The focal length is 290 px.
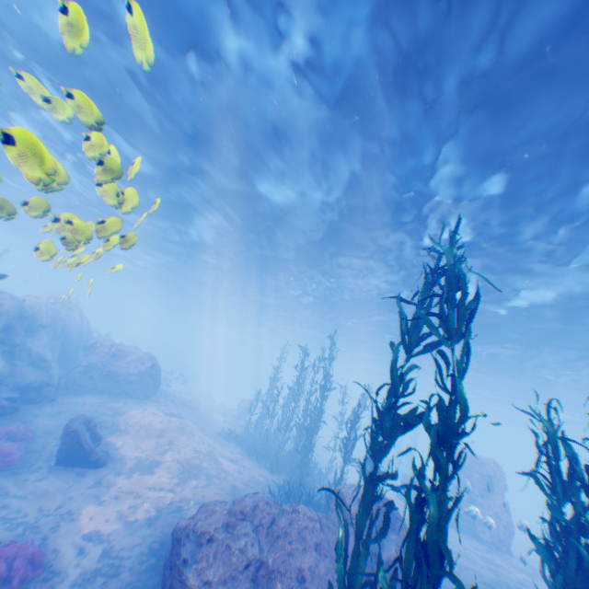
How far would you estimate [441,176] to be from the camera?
11.0 meters

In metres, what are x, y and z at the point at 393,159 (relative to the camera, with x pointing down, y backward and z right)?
(-5.03, -10.99, 3.69)

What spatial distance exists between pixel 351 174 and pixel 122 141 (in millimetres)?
11882

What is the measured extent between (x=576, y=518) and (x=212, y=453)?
42.3 ft

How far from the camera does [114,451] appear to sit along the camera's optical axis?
12.1 metres

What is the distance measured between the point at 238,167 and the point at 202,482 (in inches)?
533

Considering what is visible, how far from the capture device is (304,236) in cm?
1775

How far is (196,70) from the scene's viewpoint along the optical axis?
10281 mm

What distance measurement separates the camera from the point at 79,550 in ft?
25.3

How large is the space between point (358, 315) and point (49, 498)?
2278 cm

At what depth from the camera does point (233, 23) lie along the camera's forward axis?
8.59 metres

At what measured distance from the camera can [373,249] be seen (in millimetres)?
16734

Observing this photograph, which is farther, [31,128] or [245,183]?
[31,128]

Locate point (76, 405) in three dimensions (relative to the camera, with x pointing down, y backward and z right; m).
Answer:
(5.51, -14.62, -10.81)

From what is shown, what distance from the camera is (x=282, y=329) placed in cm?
4206

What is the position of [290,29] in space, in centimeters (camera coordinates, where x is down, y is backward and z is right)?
(-743, -827, -12)

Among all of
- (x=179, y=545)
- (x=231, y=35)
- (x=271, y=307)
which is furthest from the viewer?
(x=271, y=307)

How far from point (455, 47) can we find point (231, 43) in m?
6.42

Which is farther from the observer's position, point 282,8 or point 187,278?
point 187,278

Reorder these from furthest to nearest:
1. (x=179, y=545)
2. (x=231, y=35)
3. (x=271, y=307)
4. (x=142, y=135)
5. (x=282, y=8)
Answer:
(x=271, y=307) > (x=142, y=135) > (x=231, y=35) > (x=282, y=8) > (x=179, y=545)

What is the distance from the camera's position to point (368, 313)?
25750 mm

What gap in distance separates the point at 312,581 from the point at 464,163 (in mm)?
12838

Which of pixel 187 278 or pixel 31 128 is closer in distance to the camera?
pixel 31 128
